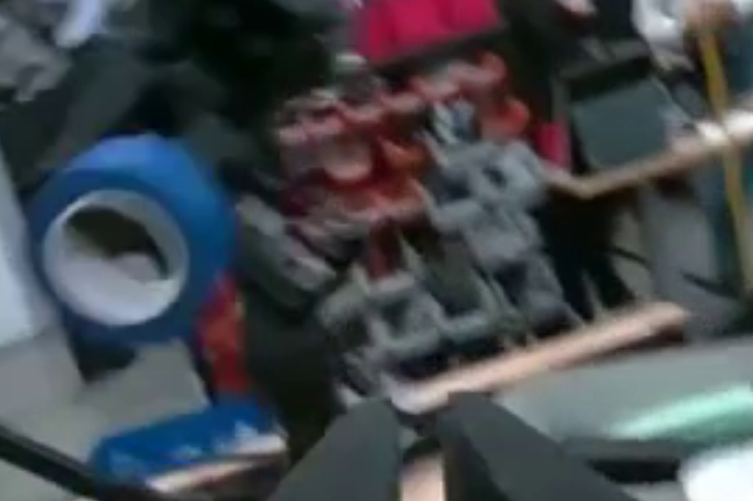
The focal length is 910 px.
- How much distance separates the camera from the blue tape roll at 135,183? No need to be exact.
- about 0.27 meters
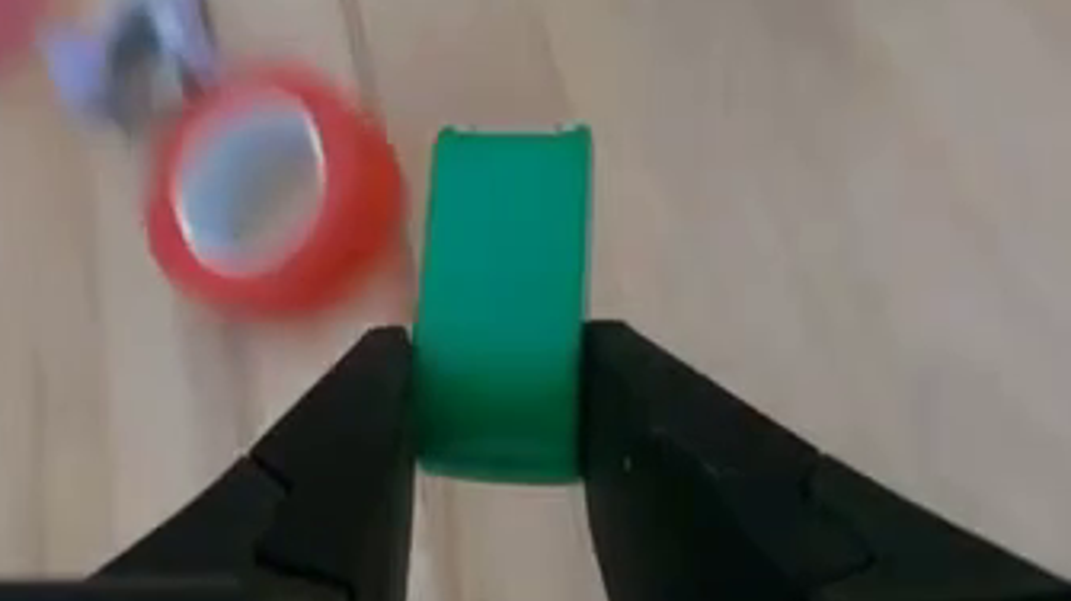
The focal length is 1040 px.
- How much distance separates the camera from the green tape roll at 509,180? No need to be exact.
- about 0.11 meters
